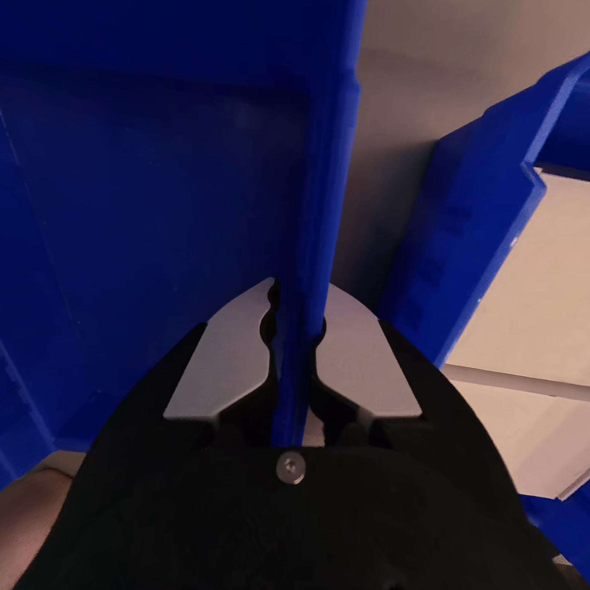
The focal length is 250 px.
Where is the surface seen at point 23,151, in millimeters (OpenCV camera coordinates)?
(-175, -92, 159)

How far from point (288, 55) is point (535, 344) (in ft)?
0.64

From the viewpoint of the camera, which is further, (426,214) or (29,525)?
(29,525)

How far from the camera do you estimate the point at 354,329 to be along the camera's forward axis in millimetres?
92

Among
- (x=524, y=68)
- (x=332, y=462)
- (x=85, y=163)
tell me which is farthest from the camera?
(x=85, y=163)

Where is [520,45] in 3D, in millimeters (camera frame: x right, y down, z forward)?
(116, -128, 127)

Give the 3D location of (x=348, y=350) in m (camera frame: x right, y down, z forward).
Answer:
(0.018, 0.019, 0.083)

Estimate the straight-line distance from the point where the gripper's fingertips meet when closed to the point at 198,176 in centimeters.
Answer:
9.4

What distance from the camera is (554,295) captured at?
0.12 metres

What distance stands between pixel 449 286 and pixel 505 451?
16.9 centimetres

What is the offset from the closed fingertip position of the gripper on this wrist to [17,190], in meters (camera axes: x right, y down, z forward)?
(-0.184, -0.063, 0.020)

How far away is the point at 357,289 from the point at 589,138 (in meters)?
0.13

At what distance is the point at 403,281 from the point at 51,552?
15.8 centimetres

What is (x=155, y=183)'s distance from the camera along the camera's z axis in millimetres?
164

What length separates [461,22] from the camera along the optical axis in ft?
0.41

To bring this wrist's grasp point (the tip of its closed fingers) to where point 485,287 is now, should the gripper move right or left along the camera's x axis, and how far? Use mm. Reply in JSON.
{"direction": "right", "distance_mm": 63}

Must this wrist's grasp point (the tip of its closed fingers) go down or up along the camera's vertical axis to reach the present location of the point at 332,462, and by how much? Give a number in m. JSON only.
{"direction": "down", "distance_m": 0.041}

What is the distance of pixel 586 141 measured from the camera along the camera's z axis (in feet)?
0.35

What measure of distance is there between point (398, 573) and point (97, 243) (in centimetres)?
23.1

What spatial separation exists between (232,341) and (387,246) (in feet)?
0.44

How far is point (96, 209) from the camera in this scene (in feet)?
0.56

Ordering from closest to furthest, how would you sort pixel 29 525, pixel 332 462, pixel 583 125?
pixel 332 462
pixel 583 125
pixel 29 525

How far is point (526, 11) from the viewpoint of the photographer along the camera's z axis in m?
0.12

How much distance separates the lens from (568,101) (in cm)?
8.1

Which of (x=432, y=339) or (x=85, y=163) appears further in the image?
(x=85, y=163)

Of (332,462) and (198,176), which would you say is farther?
(198,176)

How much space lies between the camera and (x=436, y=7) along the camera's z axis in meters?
0.12
